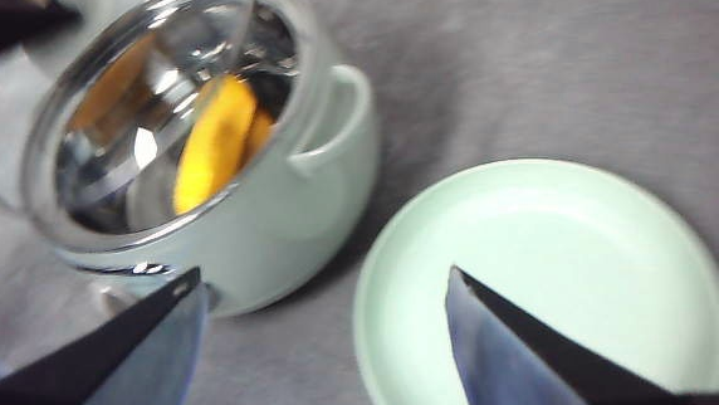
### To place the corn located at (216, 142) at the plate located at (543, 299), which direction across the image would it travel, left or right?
right

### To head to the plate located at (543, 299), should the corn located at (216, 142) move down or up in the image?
down

